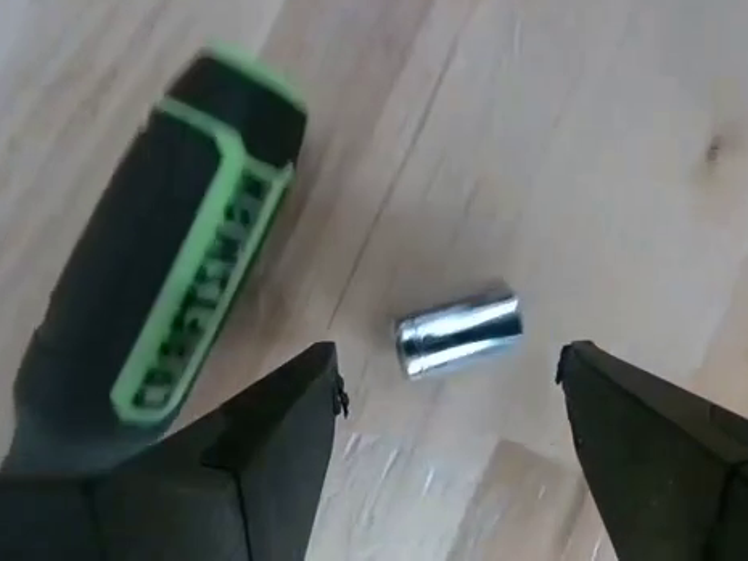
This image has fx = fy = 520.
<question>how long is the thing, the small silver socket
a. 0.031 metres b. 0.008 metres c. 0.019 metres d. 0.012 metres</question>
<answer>a</answer>
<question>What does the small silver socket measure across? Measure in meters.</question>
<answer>0.014 metres</answer>
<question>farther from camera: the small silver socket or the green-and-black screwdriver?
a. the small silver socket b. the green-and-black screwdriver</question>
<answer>a</answer>
